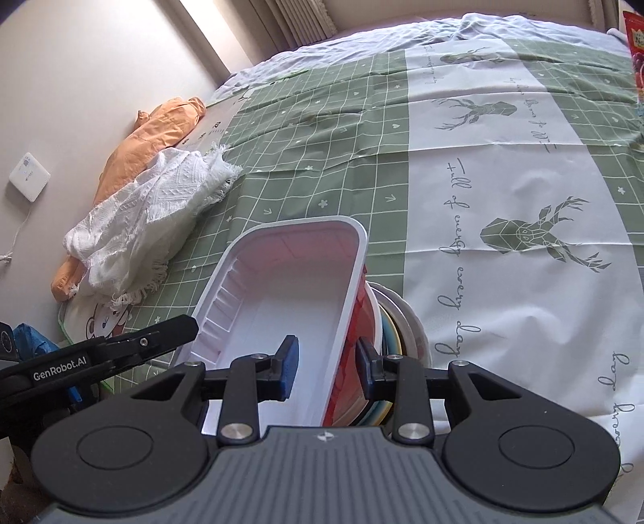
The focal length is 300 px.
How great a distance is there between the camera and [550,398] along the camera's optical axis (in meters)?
0.196

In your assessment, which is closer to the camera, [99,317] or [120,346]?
[120,346]

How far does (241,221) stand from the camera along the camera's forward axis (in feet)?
1.512

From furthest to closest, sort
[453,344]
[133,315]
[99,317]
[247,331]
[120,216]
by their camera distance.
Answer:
1. [120,216]
2. [99,317]
3. [133,315]
4. [453,344]
5. [247,331]

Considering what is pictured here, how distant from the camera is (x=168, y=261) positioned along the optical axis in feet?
1.733

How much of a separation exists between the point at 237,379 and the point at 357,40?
4.112 feet

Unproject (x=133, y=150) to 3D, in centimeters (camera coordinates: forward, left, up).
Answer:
(84.9, 68.6, 43.1)

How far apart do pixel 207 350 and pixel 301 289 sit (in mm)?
78

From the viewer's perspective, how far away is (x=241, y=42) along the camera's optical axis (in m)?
1.490

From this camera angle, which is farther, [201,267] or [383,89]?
[383,89]

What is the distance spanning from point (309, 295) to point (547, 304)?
24.0cm

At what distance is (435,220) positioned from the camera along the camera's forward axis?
34.8 cm

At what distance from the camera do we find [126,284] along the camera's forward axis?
0.519 metres

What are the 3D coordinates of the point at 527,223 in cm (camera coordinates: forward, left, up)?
(29.2, -23.8, 5.6)

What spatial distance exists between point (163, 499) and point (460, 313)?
0.295m

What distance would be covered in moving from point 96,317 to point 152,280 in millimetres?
244

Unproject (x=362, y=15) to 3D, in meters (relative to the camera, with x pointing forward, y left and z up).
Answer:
(1.460, -0.247, 1.717)

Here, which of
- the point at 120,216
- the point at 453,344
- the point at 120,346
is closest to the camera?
the point at 120,346

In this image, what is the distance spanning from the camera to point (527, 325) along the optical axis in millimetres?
240

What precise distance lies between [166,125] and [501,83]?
3.558 ft

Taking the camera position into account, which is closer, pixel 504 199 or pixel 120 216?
pixel 504 199

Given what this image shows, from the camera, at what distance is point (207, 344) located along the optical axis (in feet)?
0.626

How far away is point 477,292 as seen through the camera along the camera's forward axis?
0.282 meters
